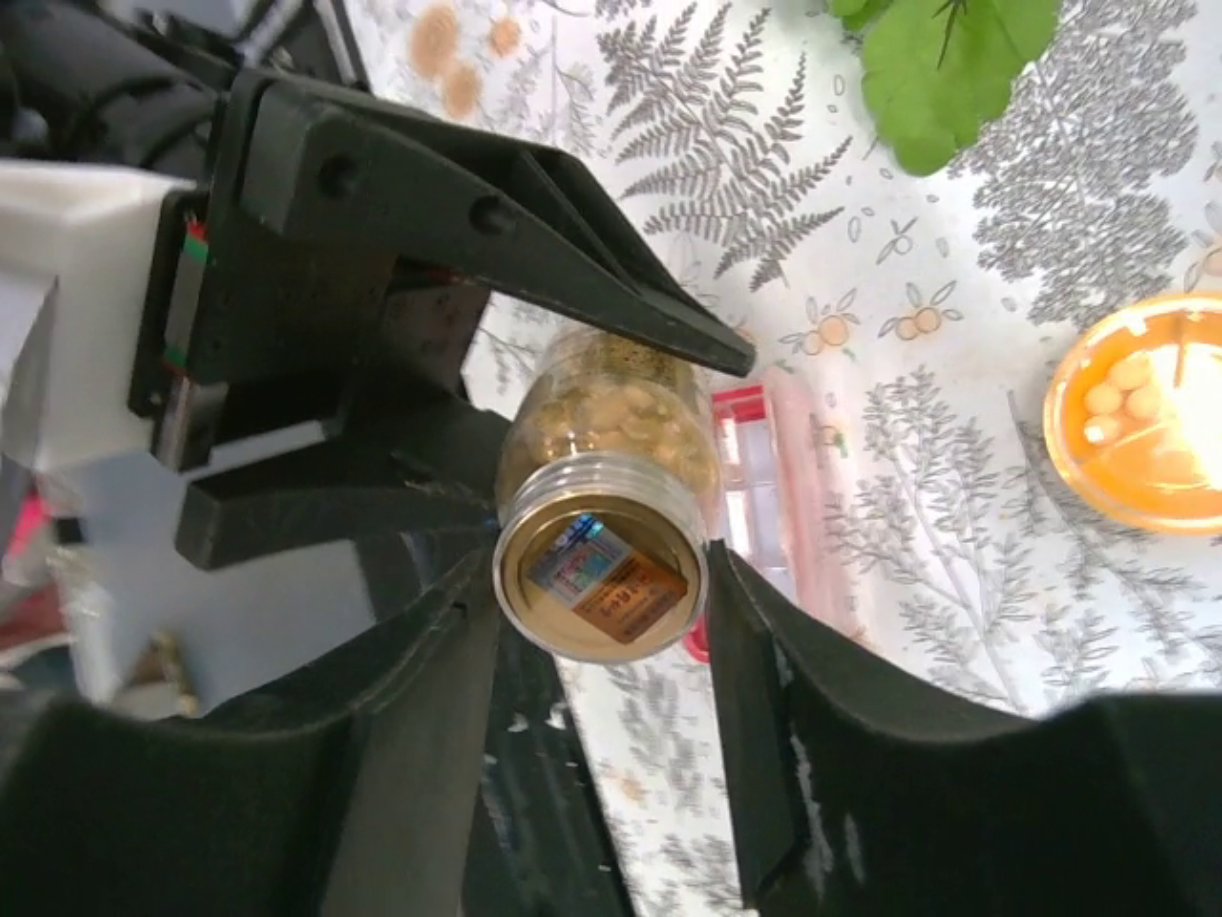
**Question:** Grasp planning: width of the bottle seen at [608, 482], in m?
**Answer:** Probably around 0.048 m.

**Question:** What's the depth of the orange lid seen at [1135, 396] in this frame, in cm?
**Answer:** That's 24.3 cm.

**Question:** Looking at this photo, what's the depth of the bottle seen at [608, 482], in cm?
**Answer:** The depth is 13.1 cm.

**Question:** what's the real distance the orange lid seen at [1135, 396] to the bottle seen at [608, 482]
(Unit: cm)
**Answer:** Estimated: 20.7 cm.

